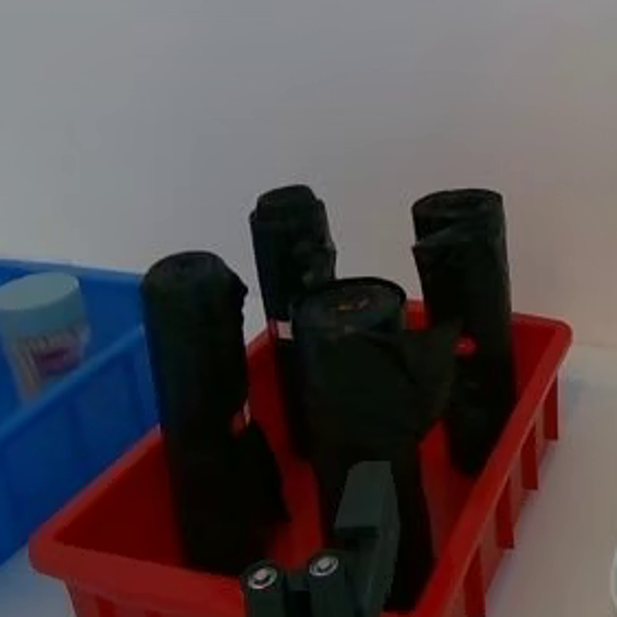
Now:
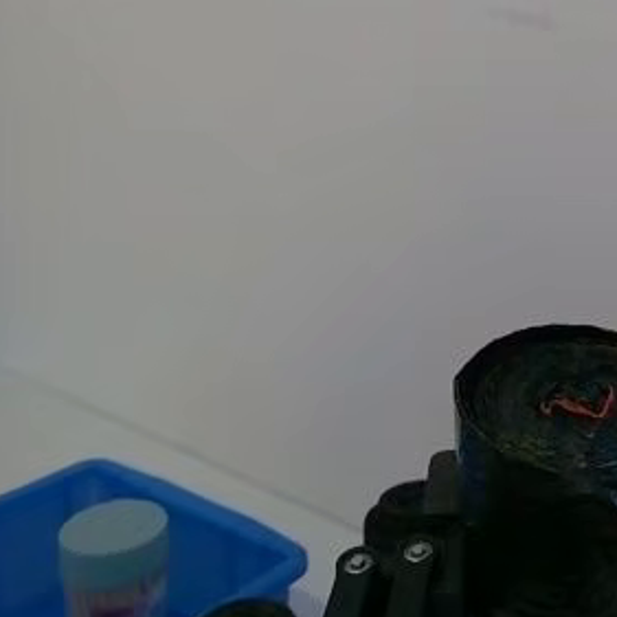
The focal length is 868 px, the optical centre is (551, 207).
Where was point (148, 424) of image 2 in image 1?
[18, 249]
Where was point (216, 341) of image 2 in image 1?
[69, 159]
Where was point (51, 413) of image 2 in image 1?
out of view
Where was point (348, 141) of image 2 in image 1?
out of view
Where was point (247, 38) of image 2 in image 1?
out of view
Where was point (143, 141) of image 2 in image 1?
out of view
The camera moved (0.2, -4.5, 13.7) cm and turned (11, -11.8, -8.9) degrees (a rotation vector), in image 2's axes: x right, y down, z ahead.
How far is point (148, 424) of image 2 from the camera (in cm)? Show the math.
In image 1: (18, 249)
Lens distortion: too large to triangulate
Depth by eye ≈ 68.3 cm
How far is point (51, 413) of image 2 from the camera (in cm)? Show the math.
In image 1: out of view, so can't triangulate
Depth by eye ≈ 69.6 cm
